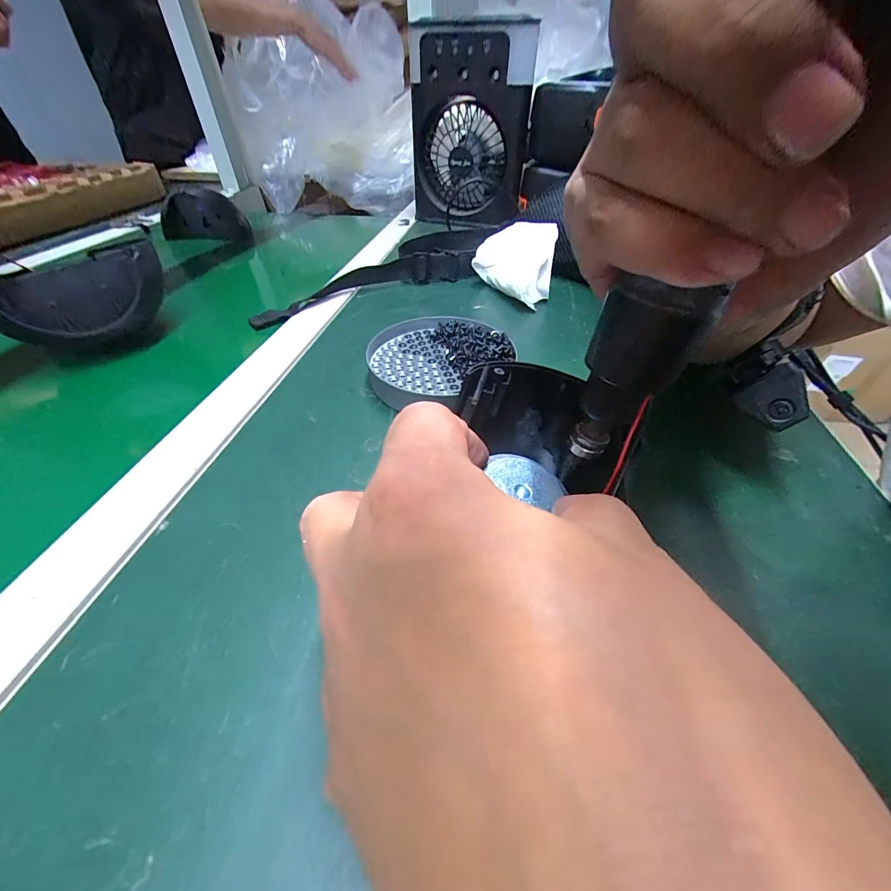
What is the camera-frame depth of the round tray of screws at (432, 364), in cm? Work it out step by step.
Edge pixels: (366, 364), (517, 359)
Real size across the line of sight ≈ 11.8 cm
Apparent size = √((517 - 366)² + (364 - 359)²) = 151 px
Focal length ≈ 380 px
Depth = focal length · real size / apparent size = 380 · 11.8 / 151 = 29.7 cm
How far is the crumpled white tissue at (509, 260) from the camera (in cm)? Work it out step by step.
Edge pixels: (529, 221), (529, 308)
Real size across the line of sight ≈ 9.4 cm
Apparent size = 308 - 221 = 87 px
Depth = focal length · real size / apparent size = 380 · 9.4 / 87 = 41.1 cm
